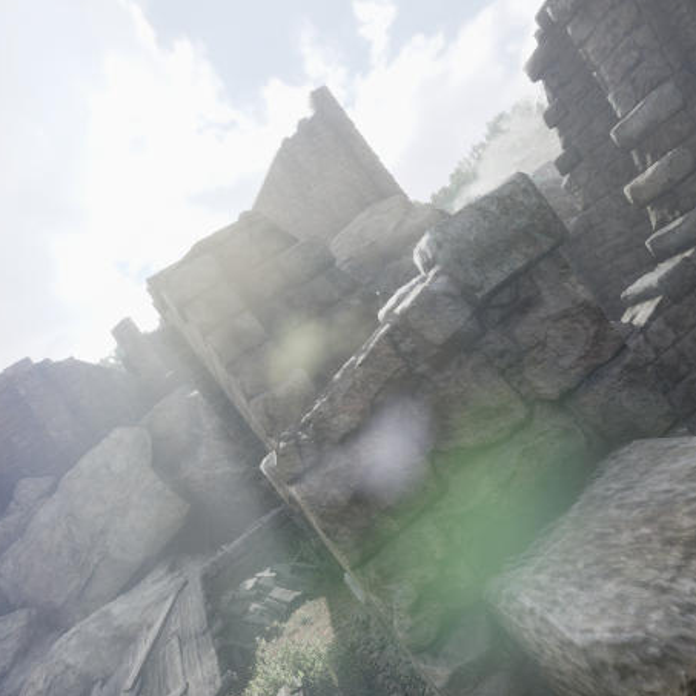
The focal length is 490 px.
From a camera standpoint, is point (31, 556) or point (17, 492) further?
point (17, 492)

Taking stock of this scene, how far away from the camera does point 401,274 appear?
2384 centimetres

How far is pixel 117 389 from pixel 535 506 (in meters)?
28.1

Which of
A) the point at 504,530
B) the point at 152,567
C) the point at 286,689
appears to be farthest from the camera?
the point at 152,567

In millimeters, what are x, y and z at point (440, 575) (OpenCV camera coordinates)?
(289, 718, 1492)

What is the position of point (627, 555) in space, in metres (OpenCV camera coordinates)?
(0.67, 0.50, 1.15)

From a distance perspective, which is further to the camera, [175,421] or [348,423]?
[175,421]

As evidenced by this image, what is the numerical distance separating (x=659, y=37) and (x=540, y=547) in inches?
401

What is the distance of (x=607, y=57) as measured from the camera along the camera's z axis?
8870 millimetres

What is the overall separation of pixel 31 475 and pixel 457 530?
28537 mm

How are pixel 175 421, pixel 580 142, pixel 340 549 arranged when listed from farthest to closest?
1. pixel 175 421
2. pixel 580 142
3. pixel 340 549

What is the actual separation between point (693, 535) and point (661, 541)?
0.23 ft

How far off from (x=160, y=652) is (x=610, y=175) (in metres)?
14.4

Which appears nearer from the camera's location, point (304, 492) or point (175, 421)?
point (304, 492)

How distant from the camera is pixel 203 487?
749 inches

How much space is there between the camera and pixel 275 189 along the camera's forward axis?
3227 centimetres

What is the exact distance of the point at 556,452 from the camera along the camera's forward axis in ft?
5.49

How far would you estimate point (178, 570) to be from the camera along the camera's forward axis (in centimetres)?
1692

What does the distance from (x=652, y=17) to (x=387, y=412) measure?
10.2m

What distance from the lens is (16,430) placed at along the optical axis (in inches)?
961

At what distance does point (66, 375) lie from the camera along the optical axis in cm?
2580

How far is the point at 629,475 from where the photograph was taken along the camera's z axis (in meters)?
1.47

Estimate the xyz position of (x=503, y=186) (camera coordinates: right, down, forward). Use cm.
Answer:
(55, -56, 182)
